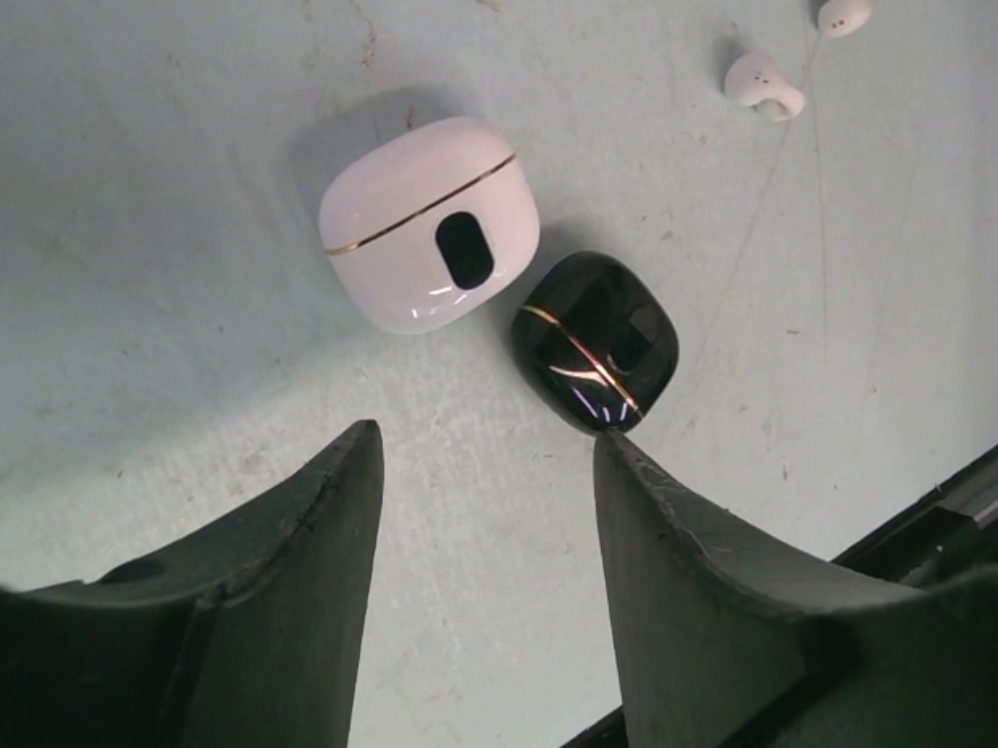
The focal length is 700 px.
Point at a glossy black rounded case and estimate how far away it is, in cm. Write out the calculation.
Position in the image: (596, 340)
Opposite edges: (550, 397), (645, 287)
Apparent span = sqrt((645 - 550)**2 + (397 - 287)**2) = 145 px
True span ~ 4.2 cm
Distance from the camera = focal length * true span / apparent span = 700 * 4.2 / 145 = 20.3 cm
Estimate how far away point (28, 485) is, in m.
0.153
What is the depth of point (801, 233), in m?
0.256
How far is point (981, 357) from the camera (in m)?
0.334
